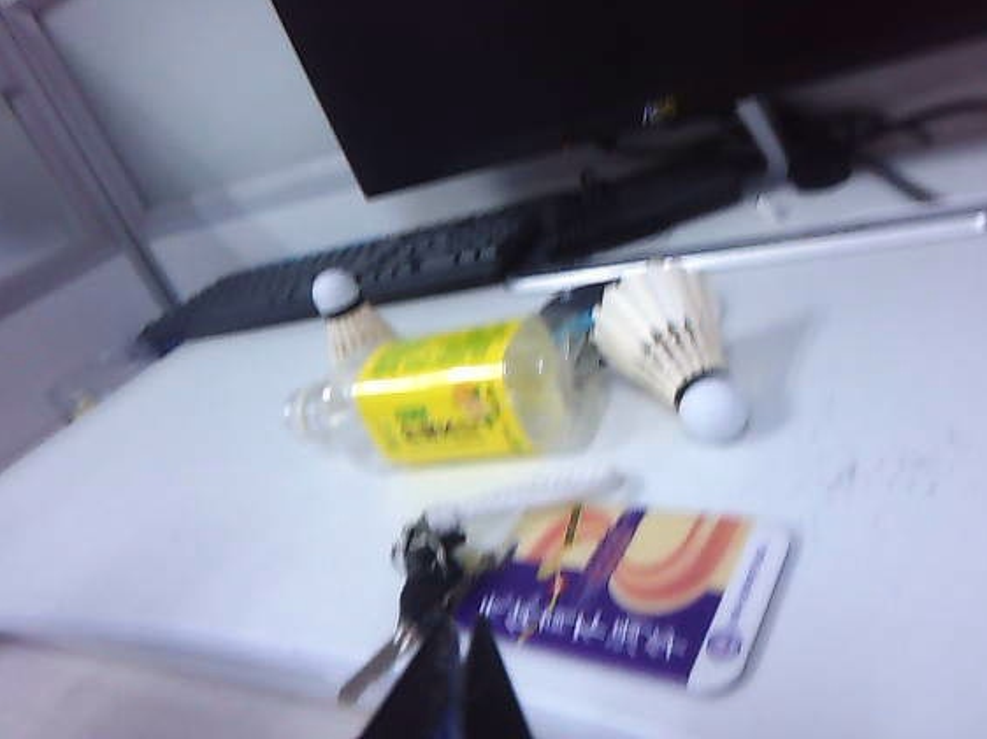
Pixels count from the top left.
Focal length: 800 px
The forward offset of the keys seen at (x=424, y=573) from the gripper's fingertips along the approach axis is 13.9 cm.
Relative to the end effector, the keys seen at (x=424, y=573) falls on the left.
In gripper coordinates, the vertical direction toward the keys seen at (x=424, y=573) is down.
